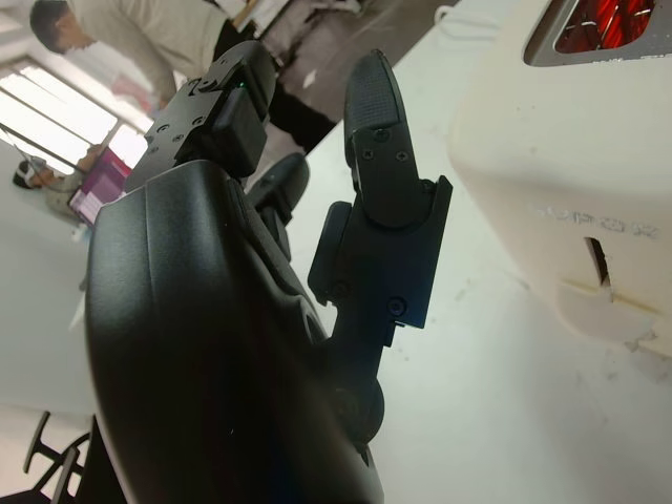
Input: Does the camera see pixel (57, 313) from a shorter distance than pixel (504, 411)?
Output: no
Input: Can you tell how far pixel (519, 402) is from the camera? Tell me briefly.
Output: Close to 205 millimeters.
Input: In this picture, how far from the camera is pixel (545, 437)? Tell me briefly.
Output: Around 189 millimeters.
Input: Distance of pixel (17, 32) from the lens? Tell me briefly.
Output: About 2499 millimeters from the camera.
